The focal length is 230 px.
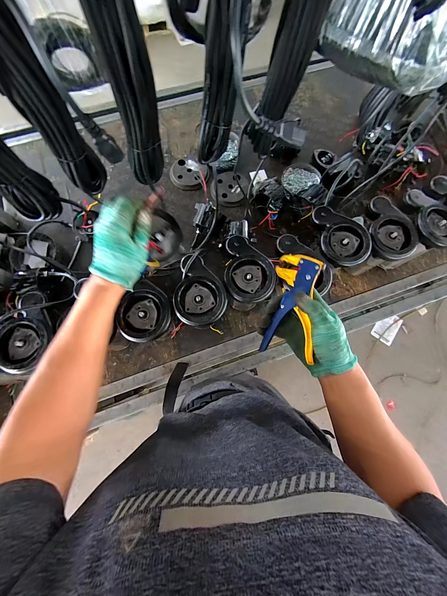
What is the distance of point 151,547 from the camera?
18.1cm

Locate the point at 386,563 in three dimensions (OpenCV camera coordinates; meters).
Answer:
(0.119, 0.194, 0.169)

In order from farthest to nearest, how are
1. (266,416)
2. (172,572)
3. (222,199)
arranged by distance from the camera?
(222,199), (266,416), (172,572)

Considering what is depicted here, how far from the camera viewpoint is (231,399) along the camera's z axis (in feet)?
1.410

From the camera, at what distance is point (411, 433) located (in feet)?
4.562

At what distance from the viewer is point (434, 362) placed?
4.545 feet

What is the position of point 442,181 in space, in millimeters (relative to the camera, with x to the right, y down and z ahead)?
(559, -298, 588)

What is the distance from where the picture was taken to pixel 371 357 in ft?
4.700

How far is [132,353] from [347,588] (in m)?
0.612

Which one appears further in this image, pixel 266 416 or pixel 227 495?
pixel 266 416

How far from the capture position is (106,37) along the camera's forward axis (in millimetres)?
236

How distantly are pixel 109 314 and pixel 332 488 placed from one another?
0.341 meters

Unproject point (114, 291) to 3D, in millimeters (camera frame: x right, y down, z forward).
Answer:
(-161, -10, 341)

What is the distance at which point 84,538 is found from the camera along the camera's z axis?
207 mm

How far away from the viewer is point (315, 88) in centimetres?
87.2

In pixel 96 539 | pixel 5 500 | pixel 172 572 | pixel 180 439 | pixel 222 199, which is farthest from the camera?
pixel 222 199

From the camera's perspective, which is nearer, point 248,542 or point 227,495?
point 248,542

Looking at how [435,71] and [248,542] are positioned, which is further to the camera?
[435,71]

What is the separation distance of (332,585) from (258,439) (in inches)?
5.43

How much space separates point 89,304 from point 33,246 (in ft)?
1.846

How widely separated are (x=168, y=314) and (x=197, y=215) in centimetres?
33.3

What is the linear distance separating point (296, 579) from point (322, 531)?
0.135ft

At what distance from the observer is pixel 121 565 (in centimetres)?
17.5
